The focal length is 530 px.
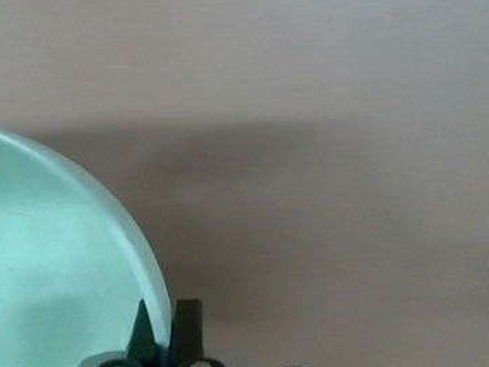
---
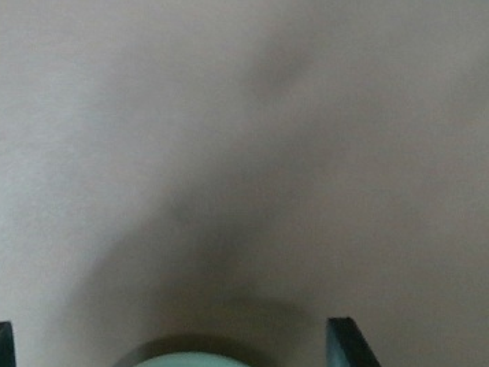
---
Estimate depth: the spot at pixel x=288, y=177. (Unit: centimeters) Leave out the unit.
26.1
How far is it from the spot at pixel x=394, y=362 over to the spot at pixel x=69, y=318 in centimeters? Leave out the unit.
18.4
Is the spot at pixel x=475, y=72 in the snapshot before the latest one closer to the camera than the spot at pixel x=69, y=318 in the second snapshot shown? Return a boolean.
True
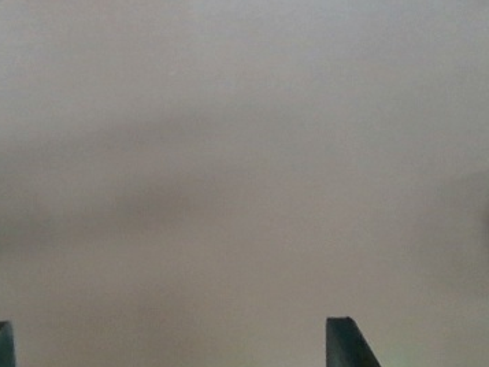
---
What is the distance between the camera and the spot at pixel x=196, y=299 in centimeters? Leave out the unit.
74.9
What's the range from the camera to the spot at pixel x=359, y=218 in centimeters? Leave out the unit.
71.2
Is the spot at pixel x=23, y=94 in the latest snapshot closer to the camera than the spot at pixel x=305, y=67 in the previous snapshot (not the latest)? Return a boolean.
False
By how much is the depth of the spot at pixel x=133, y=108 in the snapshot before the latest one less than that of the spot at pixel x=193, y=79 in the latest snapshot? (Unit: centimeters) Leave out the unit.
40.8
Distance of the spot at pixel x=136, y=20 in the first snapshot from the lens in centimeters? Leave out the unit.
24.2
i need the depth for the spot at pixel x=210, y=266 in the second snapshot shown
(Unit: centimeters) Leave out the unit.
28.6
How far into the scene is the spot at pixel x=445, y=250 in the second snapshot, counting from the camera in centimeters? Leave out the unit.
27.2
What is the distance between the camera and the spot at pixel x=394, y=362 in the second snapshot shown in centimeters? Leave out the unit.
30.5
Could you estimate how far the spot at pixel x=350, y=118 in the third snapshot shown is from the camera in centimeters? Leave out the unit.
67.2
